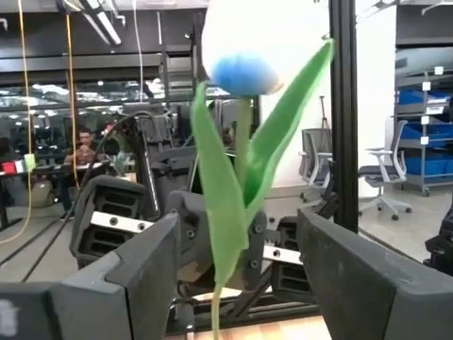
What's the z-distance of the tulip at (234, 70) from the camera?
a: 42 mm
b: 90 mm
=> b
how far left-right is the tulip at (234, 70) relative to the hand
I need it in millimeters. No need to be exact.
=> left 4 mm
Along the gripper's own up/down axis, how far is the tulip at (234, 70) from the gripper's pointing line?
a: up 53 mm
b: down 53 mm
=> a
